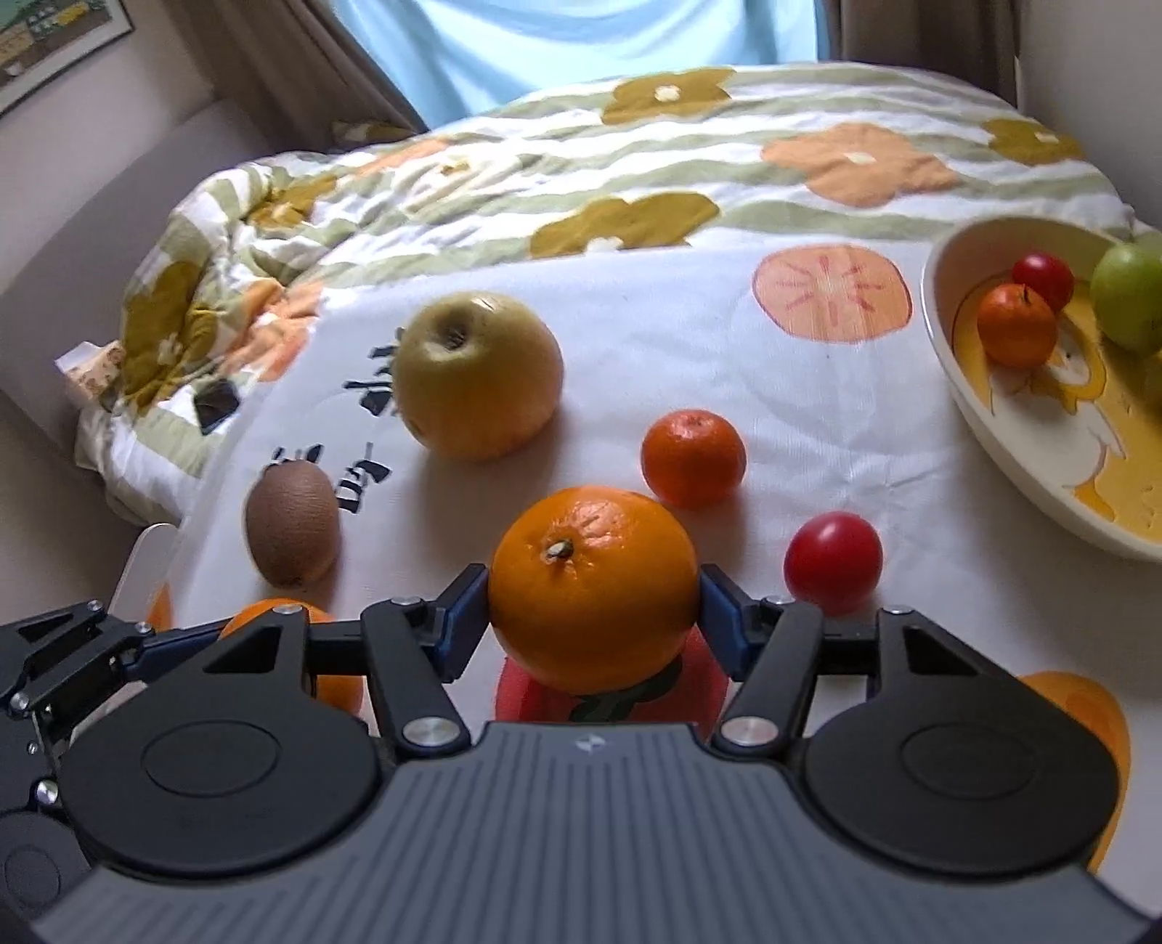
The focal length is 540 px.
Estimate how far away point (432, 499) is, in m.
0.232
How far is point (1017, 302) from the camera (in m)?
0.165
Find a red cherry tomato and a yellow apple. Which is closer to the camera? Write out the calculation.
Red cherry tomato: pixel (833, 562), depth ≈ 14.8 cm
Yellow apple: pixel (478, 368), depth ≈ 20.0 cm
Comparison: 14.8 < 20.0
Answer: red cherry tomato
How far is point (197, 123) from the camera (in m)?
1.006
